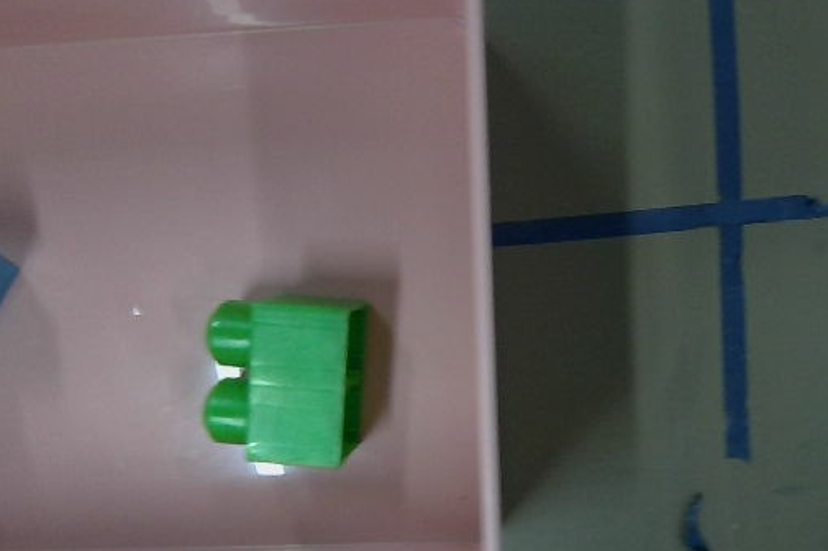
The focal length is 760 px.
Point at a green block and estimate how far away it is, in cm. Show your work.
Position in the image: (294, 407)
Endpoints: (281, 463), (289, 301)
Size in the image = √((289 - 281)² + (463 - 301)²) = 162 px
Actual size ≈ 6.4 cm
Distance from the camera = focal length × actual size / size in the image = 760 × 6.4 / 162 = 30.0 cm
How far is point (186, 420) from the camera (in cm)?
33.2
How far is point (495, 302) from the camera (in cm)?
32.2
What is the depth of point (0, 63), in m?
0.318
